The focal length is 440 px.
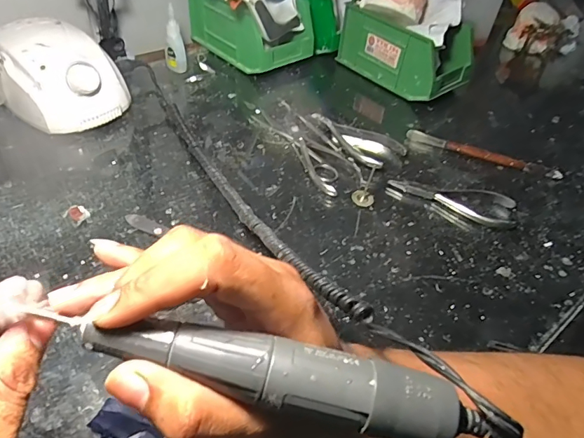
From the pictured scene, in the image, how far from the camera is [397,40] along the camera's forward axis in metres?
0.567

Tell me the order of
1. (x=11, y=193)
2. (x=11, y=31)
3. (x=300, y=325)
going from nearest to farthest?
(x=300, y=325)
(x=11, y=193)
(x=11, y=31)

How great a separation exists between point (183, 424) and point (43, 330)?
7.3cm

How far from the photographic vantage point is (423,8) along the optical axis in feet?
1.881

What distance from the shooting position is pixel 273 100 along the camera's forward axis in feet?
1.832

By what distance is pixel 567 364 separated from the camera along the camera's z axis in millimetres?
263

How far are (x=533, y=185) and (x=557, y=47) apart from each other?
42.1cm

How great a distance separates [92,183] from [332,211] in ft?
0.770

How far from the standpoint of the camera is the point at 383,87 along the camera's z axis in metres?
0.615

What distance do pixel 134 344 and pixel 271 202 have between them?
10.70 inches

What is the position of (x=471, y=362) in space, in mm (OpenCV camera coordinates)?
(103, 83, 255)

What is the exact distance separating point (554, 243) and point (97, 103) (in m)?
0.481

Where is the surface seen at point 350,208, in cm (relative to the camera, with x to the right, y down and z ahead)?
(5.8, -1.1, 43.1)

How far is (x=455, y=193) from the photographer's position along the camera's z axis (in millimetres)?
455

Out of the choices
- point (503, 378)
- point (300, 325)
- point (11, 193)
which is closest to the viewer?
point (300, 325)

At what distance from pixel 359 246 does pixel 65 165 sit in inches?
11.83

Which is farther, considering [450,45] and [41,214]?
[450,45]

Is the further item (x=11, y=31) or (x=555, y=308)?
(x=11, y=31)

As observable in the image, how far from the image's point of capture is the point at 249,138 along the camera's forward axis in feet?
1.622

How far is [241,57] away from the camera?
59.7 centimetres

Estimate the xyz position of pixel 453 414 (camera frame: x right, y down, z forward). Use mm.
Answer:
(59, 72, 163)

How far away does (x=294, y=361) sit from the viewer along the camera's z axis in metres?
0.164

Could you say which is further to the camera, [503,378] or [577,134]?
[577,134]
